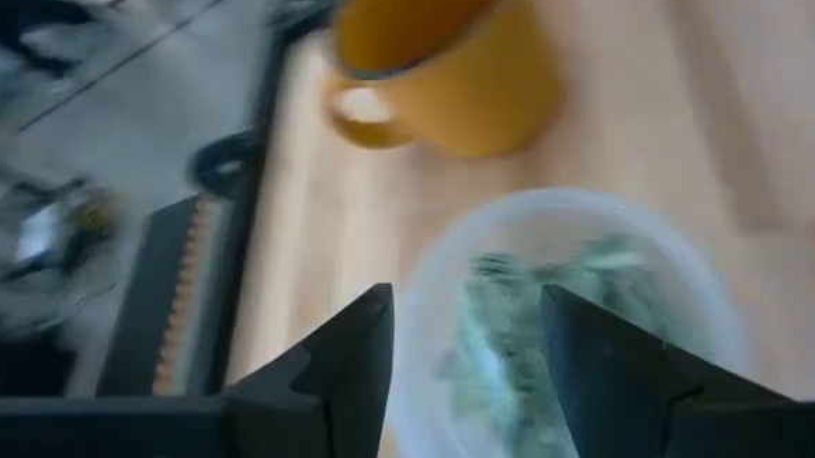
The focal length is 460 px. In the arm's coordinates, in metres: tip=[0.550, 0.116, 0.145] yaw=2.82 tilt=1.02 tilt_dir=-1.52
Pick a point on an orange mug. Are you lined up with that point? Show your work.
Orange mug: pixel (443, 44)
Where the gripper would land if lowered straight down: (517, 340)
Error right in the image ≈ -0.011 m
Error up in the image ≈ 0.126 m
Image right, in the arm's axes = (cos(yaw), sin(yaw)) = (cos(2.82), sin(2.82)) = (-0.949, 0.316)
Image up, in the arm's axes = (-sin(yaw), cos(yaw)) = (-0.316, -0.949)
Move = error right × image right + error up × image up = -0.011 × (-0.949, 0.316) + 0.126 × (-0.316, -0.949) = (-0.029, -0.123) m
Goal = tip + move = (0.550, 0.116) + (-0.029, -0.123) = (0.521, -0.007) m
Length of the move = √((-0.029)² + (-0.123)²) = 0.126 m
Lined up (within 0.02 m)? 0.126 ≥ 0.02, so no
